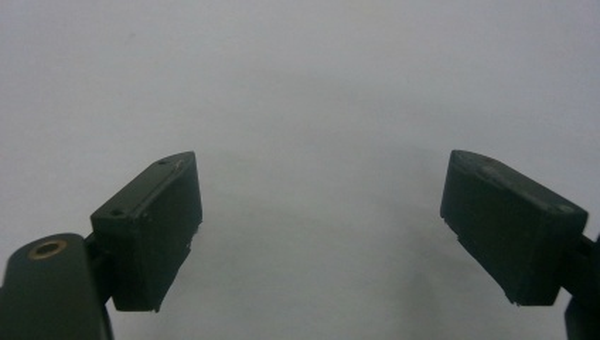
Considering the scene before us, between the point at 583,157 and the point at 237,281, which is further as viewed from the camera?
the point at 583,157

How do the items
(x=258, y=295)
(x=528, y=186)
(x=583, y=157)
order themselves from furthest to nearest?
(x=583, y=157)
(x=258, y=295)
(x=528, y=186)

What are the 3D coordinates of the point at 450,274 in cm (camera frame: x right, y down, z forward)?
(5.4, 3.7, 11.0)

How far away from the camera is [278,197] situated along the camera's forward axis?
0.12 m

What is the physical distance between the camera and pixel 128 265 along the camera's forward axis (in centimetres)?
6.3

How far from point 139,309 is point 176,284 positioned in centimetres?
4.1

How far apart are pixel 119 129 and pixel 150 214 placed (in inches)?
3.39

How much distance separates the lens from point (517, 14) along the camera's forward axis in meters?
0.17

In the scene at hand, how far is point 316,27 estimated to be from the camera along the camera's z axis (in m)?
0.16

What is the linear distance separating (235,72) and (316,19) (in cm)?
5.5

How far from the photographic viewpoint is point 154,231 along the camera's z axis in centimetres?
6.8

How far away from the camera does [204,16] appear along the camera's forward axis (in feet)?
0.54

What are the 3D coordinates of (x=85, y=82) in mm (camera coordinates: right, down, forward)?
(-101, -41, 145)

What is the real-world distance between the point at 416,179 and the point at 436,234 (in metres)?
0.02

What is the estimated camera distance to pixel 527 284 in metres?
0.07

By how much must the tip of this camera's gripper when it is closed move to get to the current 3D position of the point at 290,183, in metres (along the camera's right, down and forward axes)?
(-0.012, -0.001, 0.012)

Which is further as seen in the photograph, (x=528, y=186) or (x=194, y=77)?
(x=194, y=77)

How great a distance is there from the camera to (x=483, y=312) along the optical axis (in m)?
0.10

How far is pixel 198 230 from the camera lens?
4.52 inches

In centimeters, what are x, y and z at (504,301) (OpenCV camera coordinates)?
(7.1, 4.6, 10.6)

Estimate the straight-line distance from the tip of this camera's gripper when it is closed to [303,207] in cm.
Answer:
1.3

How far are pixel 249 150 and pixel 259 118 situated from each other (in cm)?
1.7

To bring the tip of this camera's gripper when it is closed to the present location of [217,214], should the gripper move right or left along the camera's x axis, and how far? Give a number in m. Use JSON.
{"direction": "left", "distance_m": 0.040}

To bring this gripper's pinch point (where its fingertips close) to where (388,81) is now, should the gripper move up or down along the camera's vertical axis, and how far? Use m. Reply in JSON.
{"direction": "up", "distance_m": 0.049}

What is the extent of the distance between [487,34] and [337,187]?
0.401ft

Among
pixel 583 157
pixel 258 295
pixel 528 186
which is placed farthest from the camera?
pixel 583 157
